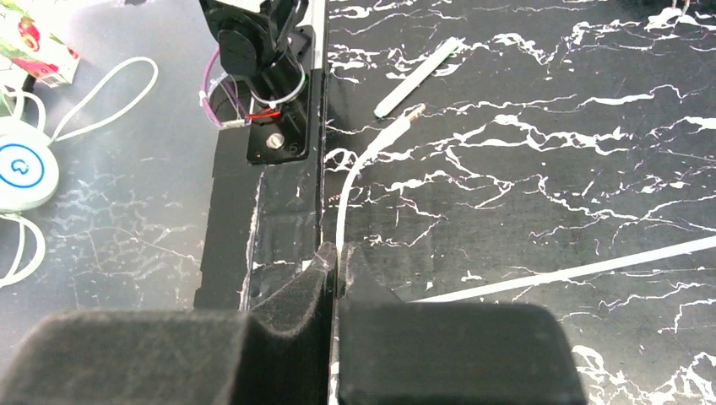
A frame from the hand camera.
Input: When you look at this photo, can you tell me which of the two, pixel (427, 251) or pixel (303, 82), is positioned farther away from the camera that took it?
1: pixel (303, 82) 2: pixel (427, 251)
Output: 1
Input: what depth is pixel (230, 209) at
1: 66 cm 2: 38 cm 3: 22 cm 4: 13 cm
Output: 2
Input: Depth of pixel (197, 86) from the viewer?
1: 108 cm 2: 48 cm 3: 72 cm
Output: 2
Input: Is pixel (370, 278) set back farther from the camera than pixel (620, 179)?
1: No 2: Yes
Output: 1
